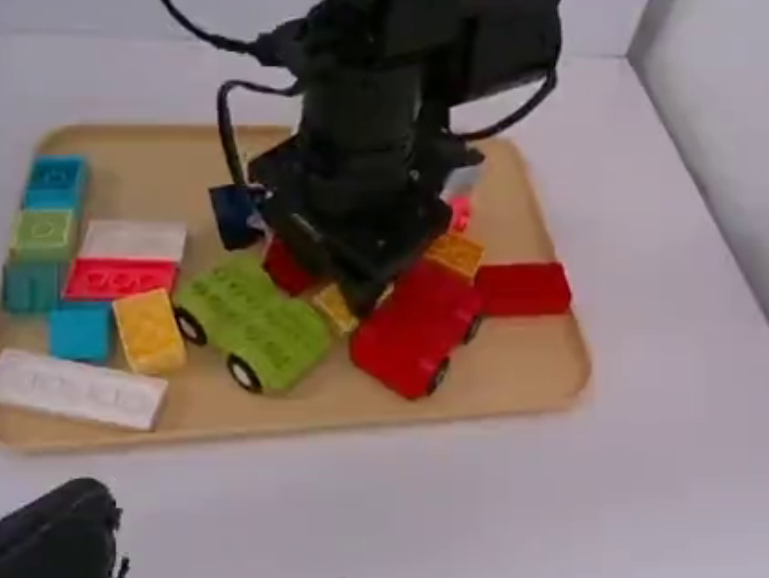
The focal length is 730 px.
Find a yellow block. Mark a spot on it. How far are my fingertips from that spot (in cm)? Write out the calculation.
Where the fingertips would meet: pixel (461, 516), depth ≈ 9.5 cm
Yellow block: pixel (151, 332), depth ≈ 43.8 cm
Ahead = object depth - fingertip depth = 43.8 - 9.5 = 34.3 cm
Right of the fingertips ≈ -18.6 cm
Down from the fingertips ≈ 1.4 cm
Straight-line distance = √(ahead² + right² + down²) = √(34.3² + (-18.6)² + 1.4²) = 39.0 cm
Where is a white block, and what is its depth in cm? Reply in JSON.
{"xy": [70, 391], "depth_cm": 41.3}
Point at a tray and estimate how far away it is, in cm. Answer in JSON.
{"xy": [508, 385], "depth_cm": 48.5}
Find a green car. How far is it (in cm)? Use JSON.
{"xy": [260, 326], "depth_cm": 45.1}
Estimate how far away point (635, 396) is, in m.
0.501
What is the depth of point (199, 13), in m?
0.652
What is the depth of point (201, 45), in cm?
66.3
